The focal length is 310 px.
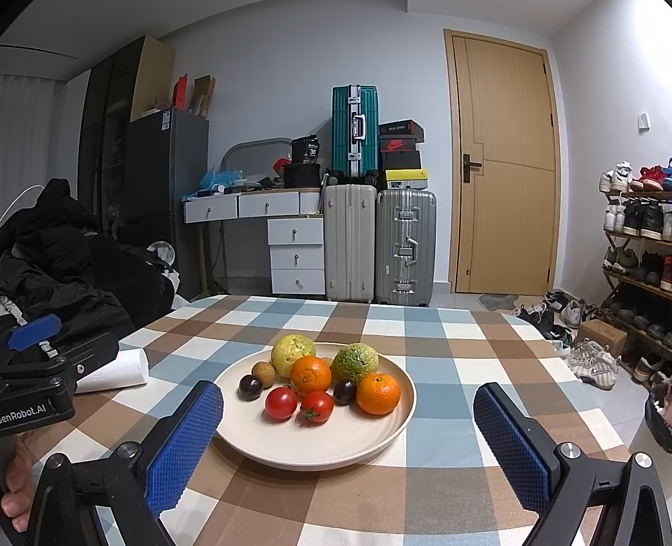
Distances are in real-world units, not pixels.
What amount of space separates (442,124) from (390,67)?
2.027ft

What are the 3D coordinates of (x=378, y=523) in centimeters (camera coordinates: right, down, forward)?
(2.6, 15.9, 14.4)

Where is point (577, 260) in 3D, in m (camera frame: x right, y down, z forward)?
(1.853, -0.149, 1.803)

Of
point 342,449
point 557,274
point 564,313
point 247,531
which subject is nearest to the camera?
point 247,531

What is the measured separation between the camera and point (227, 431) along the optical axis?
21.8 cm

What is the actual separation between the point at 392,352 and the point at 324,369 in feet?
0.46

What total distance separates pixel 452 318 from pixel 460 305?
164.0cm

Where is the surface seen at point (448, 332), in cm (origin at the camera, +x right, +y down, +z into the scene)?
(17.7, 9.1, 45.0)

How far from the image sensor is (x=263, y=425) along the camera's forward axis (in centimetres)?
24.6

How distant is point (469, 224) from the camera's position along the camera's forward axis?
2.14m

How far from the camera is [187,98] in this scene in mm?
2236

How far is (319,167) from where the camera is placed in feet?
6.08

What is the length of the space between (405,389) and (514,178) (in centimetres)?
234.1

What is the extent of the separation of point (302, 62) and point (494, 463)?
2691 mm

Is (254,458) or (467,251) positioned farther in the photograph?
(467,251)

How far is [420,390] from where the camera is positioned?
11.84 inches

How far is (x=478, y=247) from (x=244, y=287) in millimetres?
1862

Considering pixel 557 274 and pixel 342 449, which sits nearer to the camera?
pixel 342 449

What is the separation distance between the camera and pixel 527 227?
6.756ft

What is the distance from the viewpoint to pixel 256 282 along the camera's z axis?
2.42m

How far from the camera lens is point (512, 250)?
2121mm

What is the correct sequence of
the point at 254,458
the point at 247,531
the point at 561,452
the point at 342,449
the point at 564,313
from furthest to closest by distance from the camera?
the point at 564,313, the point at 342,449, the point at 254,458, the point at 247,531, the point at 561,452

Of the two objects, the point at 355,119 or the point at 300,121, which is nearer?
the point at 355,119
